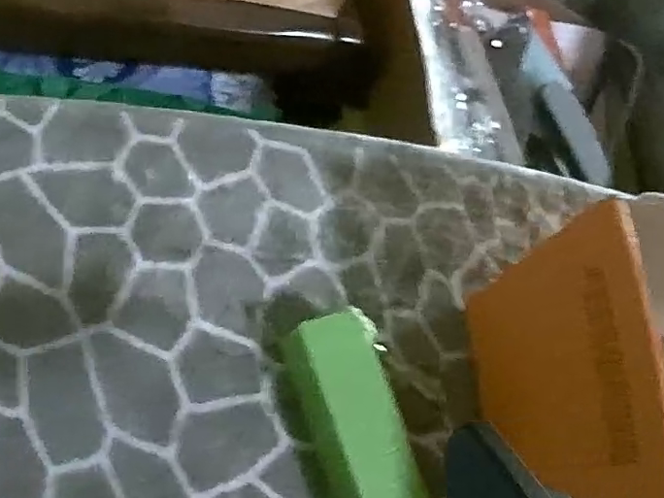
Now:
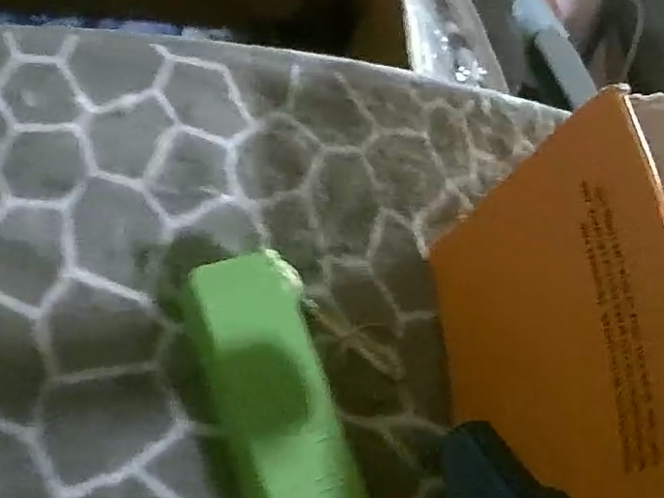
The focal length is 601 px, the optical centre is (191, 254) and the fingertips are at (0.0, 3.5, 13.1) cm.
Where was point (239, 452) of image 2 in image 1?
[330, 462]
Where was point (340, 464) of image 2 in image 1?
[406, 469]
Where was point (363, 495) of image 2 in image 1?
[423, 492]
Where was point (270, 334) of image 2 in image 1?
[356, 373]
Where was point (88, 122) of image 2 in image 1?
[199, 197]
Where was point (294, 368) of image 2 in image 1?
[374, 397]
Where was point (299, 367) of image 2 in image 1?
[377, 397]
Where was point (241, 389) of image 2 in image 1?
[339, 414]
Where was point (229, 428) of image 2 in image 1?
[321, 444]
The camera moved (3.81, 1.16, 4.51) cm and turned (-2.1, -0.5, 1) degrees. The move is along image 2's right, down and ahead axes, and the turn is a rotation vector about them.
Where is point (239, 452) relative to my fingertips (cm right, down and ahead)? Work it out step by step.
Same point in image 1: (330, 462)
Lens distortion: too large to triangulate
Depth by eye ~ 14.9 cm
Right of the camera ~ 1.2 cm
Down from the camera ~ 5.1 cm
Offset = (right, down, depth) - fingertips = (1.2, 5.1, 14.9) - (0.0, 3.5, 13.1) = (1.2, 1.6, 1.8) cm
If I closed now, would that point be between the fingertips? no
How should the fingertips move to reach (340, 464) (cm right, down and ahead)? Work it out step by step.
Same point in image 1: (406, 469)
Lens distortion: too large to triangulate
Depth by eye ~ 14.0 cm
Right of the camera ~ 3.7 cm
Down from the camera ~ 5.2 cm
Offset = (right, down, depth) - fingertips = (3.7, 5.2, 14.0) - (0.0, 3.5, 13.1) = (3.7, 1.7, 0.9) cm
If I closed now, would that point be between the fingertips? no
